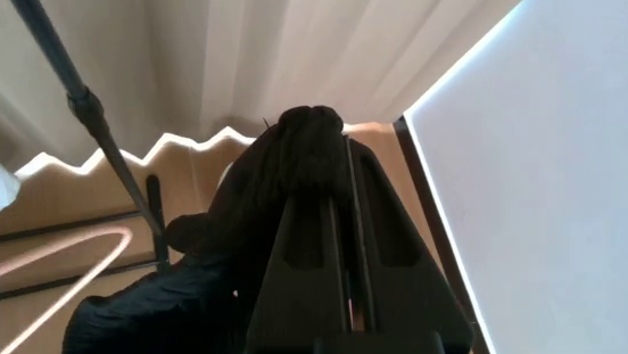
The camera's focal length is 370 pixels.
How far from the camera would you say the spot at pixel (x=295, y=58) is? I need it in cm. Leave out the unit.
95.2
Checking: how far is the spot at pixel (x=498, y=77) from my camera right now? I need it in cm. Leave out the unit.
105.6
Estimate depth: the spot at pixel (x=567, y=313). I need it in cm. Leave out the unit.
98.3
